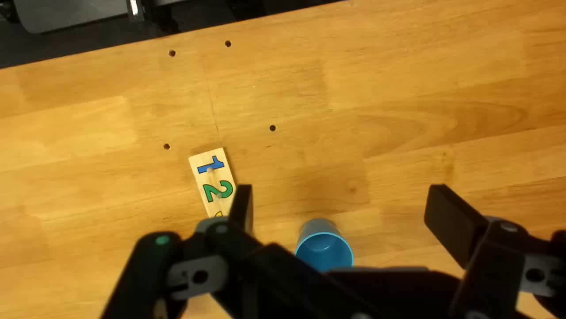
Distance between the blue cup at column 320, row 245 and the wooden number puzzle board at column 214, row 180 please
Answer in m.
Close to 0.188 m.
